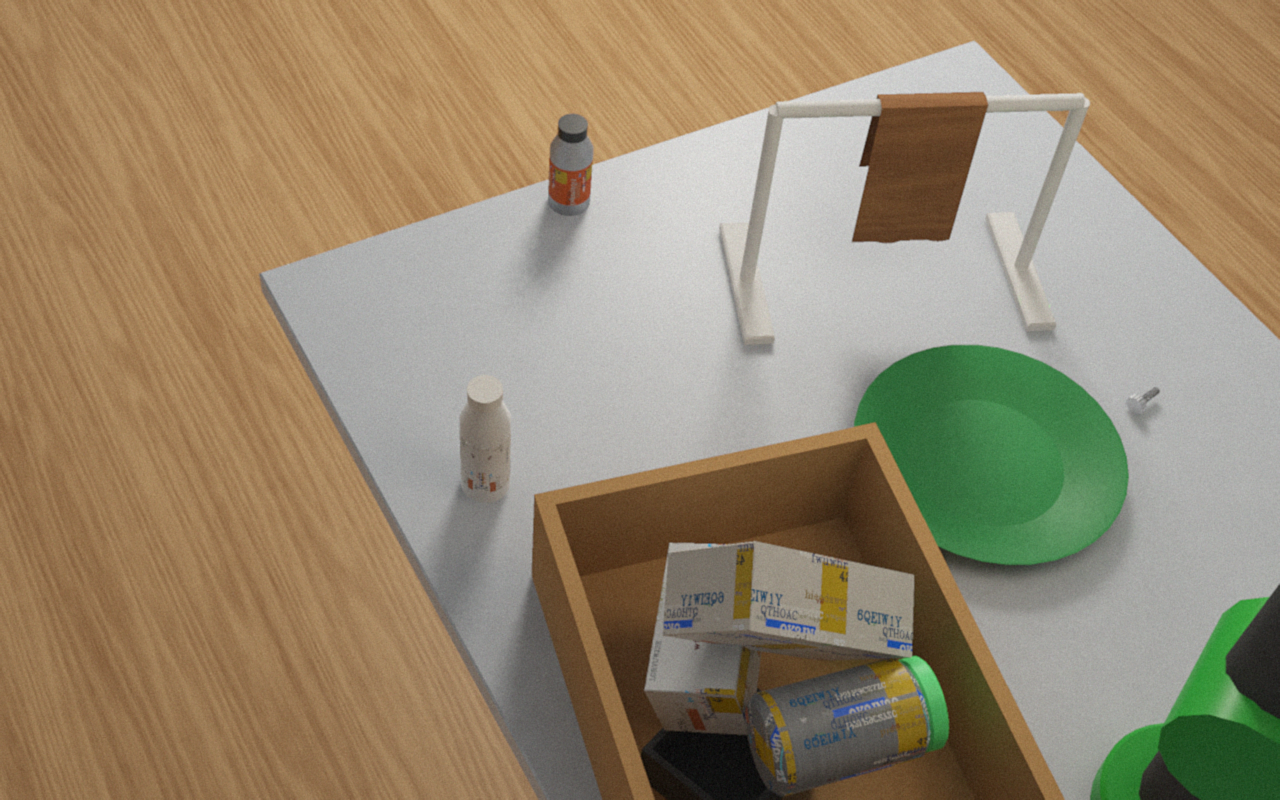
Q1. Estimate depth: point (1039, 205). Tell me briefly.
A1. Estimated at 158 cm.

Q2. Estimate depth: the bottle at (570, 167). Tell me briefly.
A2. Estimated at 161 cm.

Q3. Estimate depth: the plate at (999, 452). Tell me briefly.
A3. Estimated at 150 cm.

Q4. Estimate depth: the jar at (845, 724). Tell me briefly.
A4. Estimated at 116 cm.

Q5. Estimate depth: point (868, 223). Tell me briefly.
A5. Estimated at 155 cm.

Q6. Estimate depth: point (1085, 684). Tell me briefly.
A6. Estimated at 136 cm.

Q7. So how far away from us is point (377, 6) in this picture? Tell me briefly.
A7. Approximately 295 cm.

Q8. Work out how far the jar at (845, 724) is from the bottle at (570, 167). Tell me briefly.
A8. Looks like 69 cm.

